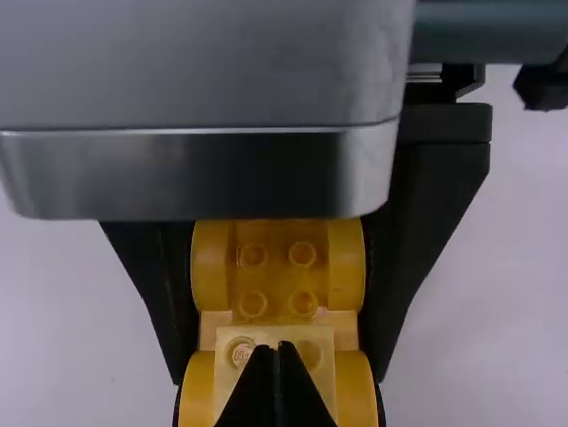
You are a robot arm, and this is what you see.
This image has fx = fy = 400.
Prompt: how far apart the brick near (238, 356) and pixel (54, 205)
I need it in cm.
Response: 6.3 centimetres

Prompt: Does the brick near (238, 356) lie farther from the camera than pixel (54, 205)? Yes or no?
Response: Yes

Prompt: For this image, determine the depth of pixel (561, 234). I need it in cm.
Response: 15.8 centimetres

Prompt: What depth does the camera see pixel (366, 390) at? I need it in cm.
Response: 10.5 centimetres

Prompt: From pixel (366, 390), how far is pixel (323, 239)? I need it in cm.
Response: 4.2 centimetres

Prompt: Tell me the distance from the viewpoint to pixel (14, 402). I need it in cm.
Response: 13.5 centimetres

